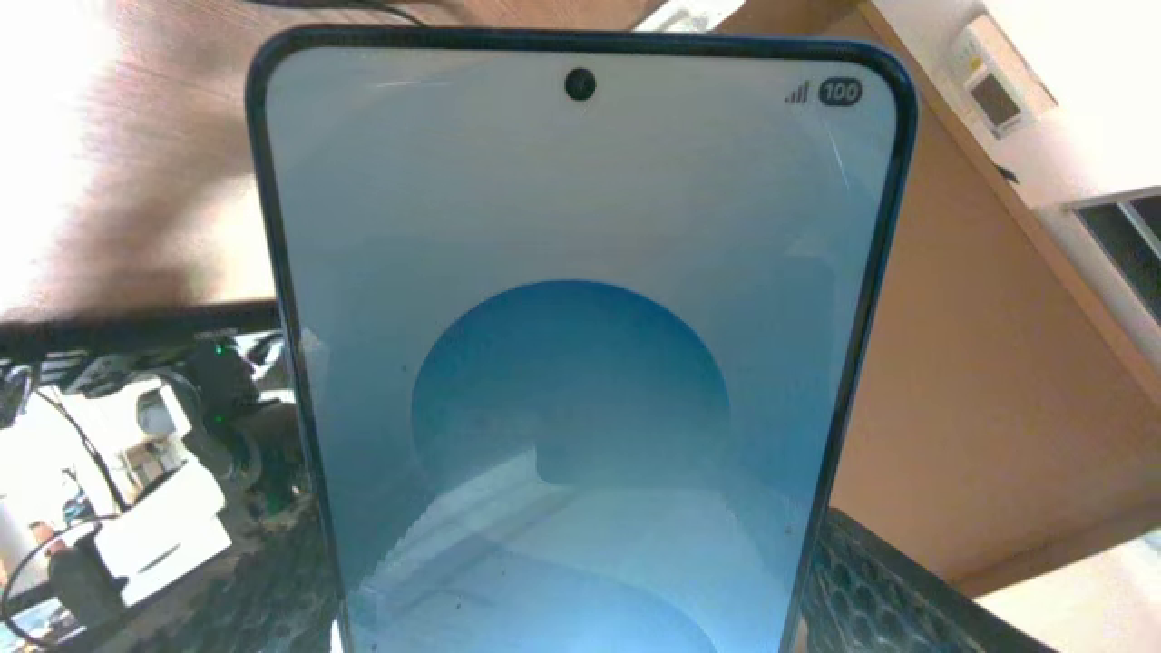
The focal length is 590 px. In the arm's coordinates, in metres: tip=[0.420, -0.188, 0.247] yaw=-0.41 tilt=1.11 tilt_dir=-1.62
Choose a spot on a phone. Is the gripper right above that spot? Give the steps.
Phone: at (583, 209)
Going straight down, the gripper lands at: (575, 536)
Gap right in the picture ~ 0.026 m
Gap up in the picture ~ 0.031 m
Picture right, in the arm's axes = (cos(yaw), sin(yaw)) = (cos(-0.41), sin(-0.41)) = (0.917, -0.399)
Picture up, in the arm's axes = (-sin(yaw), cos(yaw)) = (0.399, 0.917)
Move = gap right * picture right + gap up * picture up = 0.026 * (0.917, -0.399) + 0.031 * (0.399, 0.917) = (0.036, 0.018) m
New position = tip + move = (0.420, -0.188) + (0.036, 0.018) = (0.456, -0.170) m
Length of the move = sqrt(0.036**2 + 0.018**2) = 0.040 m
Lined up (within 0.02 m)? 0.040 >= 0.02, so no
